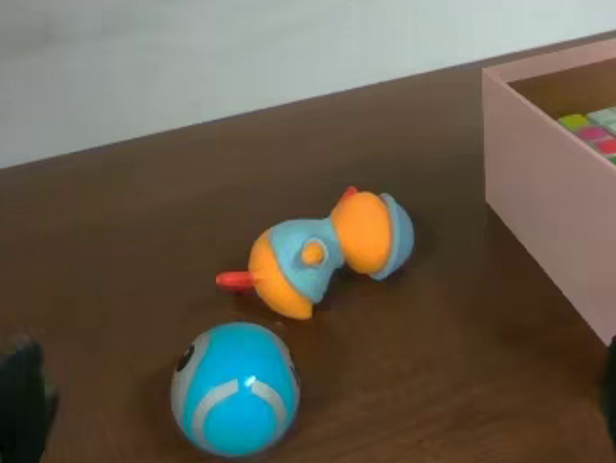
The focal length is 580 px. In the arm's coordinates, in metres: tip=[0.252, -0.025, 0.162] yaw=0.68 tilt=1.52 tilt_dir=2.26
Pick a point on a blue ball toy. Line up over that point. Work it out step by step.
Blue ball toy: at (233, 381)
Spot straight below the gripper: below the picture
Error right in the picture ≈ -0.061 m
Error up in the picture ≈ 0.104 m
Picture right, in the arm's axes = (cos(yaw), sin(yaw)) = (cos(0.68), sin(0.68)) = (0.778, 0.629)
Picture up, in the arm's axes = (-sin(yaw), cos(yaw)) = (-0.629, 0.778)
Move = error right × picture right + error up × picture up = -0.061 × (0.778, 0.629) + 0.104 × (-0.629, 0.778) = (-0.113, 0.043) m
New position = tip + move = (0.252, -0.025) + (-0.113, 0.043) = (0.139, 0.018) m
Length of the move = √((-0.113)² + 0.043²) = 0.121 m
Already lined up (within 0.02 m)? 0.121 ≥ 0.02, so no
